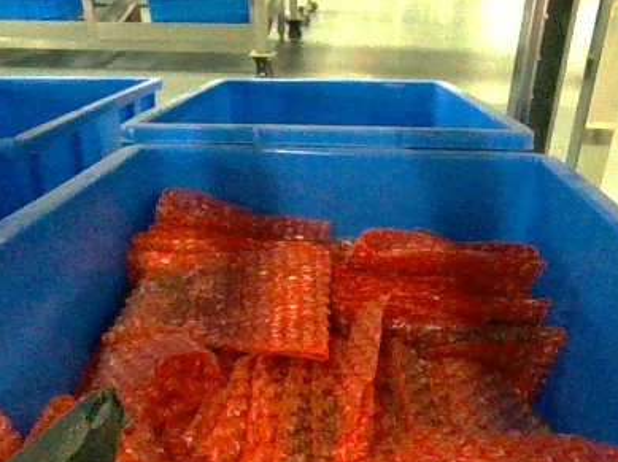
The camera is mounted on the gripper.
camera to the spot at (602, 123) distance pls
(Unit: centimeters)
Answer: 77.2 centimeters
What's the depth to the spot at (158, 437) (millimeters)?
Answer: 290 millimeters
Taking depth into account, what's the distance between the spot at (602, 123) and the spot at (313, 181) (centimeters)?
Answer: 43.8 centimeters
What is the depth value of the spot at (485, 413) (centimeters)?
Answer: 35.5 centimeters
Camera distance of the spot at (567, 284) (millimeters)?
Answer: 412 millimeters
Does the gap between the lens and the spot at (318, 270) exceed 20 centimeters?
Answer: yes
